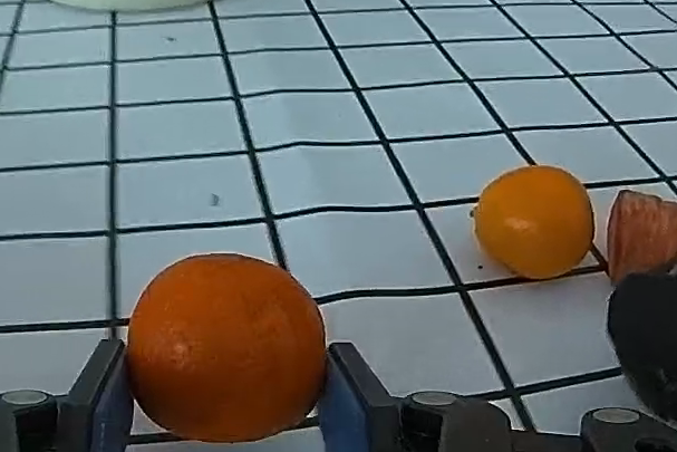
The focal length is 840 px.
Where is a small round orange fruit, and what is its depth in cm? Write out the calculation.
Pixel: (225, 335)
Opposite edges: (127, 348), (325, 348)
Size in the image = 325 - 127 = 198 px
Physical size ~ 3.3 cm
Distance = focal length * physical size / size in the image = 840 * 3.3 / 198 = 14.0 cm
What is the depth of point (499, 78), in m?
0.33
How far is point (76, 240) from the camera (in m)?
0.24
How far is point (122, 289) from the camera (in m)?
0.22
